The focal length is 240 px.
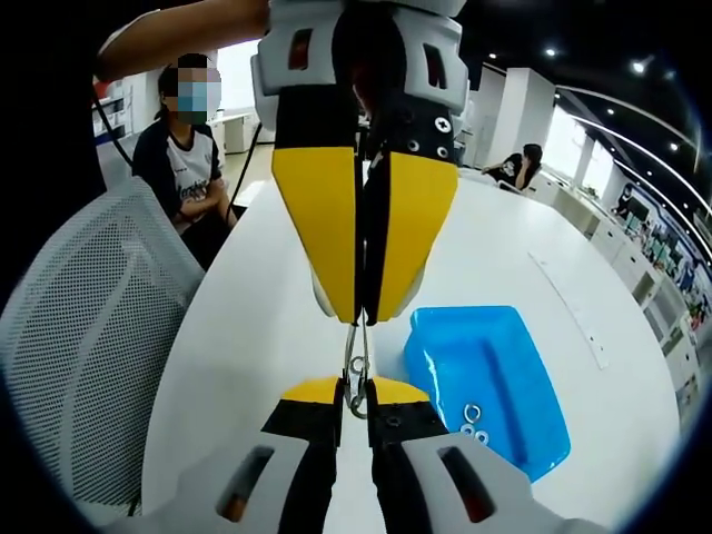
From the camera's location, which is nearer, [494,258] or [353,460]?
[353,460]

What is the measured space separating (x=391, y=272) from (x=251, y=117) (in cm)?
480.3

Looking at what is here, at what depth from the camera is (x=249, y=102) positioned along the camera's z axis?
129.35 inches

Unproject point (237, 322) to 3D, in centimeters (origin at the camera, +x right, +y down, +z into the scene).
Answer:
(-12.3, 5.1, 21.3)

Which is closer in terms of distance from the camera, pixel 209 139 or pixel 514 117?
pixel 209 139

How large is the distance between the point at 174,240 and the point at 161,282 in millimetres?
51

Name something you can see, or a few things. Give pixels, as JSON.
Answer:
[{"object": "tweezers", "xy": [356, 374]}]

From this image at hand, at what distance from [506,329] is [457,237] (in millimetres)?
233

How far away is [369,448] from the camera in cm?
14.2

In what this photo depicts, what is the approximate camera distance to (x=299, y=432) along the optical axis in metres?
0.06

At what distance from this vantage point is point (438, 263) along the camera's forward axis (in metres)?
0.33

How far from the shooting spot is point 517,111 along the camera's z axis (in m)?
2.59

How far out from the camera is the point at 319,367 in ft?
0.63

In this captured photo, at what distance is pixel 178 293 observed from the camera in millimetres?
221

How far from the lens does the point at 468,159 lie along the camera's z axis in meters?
3.78

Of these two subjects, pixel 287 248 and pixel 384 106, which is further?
pixel 287 248

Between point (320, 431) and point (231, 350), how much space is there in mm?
166

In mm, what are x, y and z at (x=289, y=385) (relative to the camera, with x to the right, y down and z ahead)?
(-57, 95, 176)
